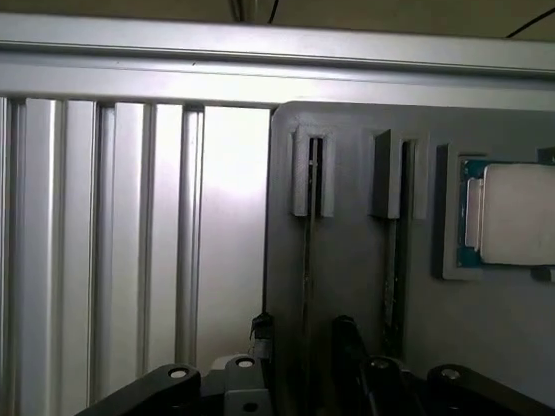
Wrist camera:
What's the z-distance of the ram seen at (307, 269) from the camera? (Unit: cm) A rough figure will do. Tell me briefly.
17 centimetres from the camera.
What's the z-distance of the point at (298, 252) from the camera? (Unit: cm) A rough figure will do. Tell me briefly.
17 centimetres from the camera.
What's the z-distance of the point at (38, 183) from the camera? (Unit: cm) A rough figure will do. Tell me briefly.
17 centimetres from the camera.
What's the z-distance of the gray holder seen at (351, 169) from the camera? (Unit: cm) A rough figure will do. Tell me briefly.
17 centimetres from the camera.
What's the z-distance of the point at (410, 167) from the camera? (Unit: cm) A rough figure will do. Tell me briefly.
15 centimetres from the camera.
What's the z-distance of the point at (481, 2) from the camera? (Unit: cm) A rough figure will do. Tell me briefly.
106 centimetres from the camera.
